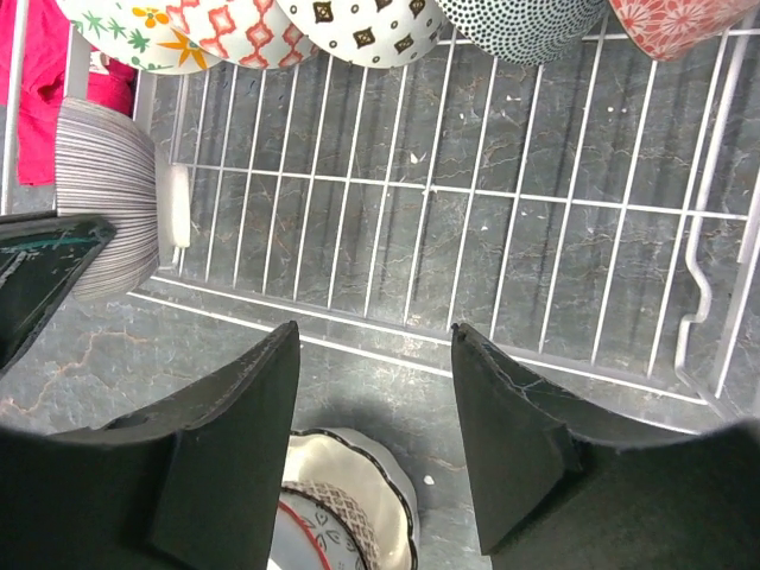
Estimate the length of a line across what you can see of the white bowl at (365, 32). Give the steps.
True span ≈ 7.2 cm
Opposite edges: (305, 33), (439, 33)
Apparent span = 439 - 305 = 134 px
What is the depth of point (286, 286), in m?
0.367
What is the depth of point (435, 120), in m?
0.316
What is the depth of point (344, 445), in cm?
30.2
